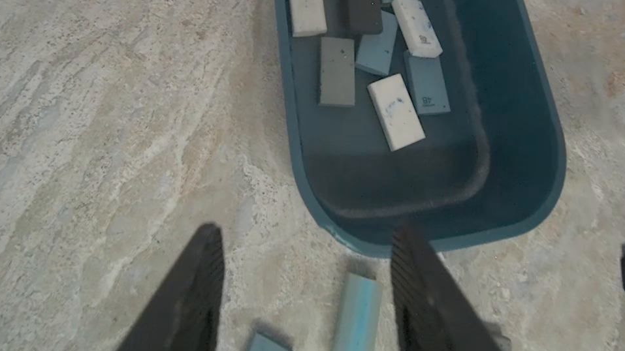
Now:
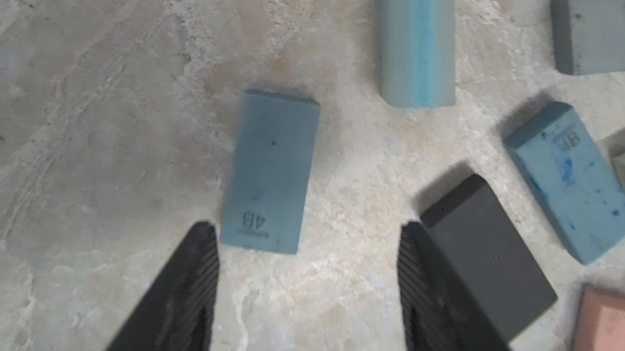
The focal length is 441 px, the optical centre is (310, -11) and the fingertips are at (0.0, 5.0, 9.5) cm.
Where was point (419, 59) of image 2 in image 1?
[355, 340]
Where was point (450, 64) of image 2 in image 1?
[372, 349]
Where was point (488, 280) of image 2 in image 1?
out of view
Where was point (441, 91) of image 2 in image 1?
out of view
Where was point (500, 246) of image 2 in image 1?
out of view
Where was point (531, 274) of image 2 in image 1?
out of view
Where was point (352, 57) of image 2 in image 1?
[318, 326]
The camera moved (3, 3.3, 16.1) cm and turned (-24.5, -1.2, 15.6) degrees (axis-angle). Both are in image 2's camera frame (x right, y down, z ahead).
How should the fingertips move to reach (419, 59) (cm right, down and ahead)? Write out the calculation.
In image 1: (355, 340)
Lens distortion: small, but non-square pixels can throw off triangulation
Depth by eye ≈ 13.5 cm
Right of the camera = (x - centre x) × depth / focal length = (419 - 310) × 13.5 / 441 = 3.3 cm
Down from the camera = (y - centre y) × depth / focal length = (59 - (-11)) × 13.5 / 441 = 2.1 cm
From the fingertips = (right, down, depth) - fingertips = (3.3, 2.1, 13.5) - (0.0, 5.0, 9.5) = (3.3, -2.9, 4.0) cm
Between the fingers? no
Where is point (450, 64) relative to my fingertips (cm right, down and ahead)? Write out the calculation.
In image 1: (372, 349)
Lens distortion: small, but non-square pixels can throw off triangulation
Depth by eye ≈ 13.7 cm
Right of the camera = (x - centre x) × depth / focal length = (450 - 310) × 13.7 / 441 = 4.3 cm
Down from the camera = (y - centre y) × depth / focal length = (64 - (-11)) × 13.7 / 441 = 2.3 cm
From the fingertips = (right, down, depth) - fingertips = (4.3, 2.3, 13.7) - (0.0, 5.0, 9.5) = (4.3, -2.7, 4.2) cm
Between the fingers? no
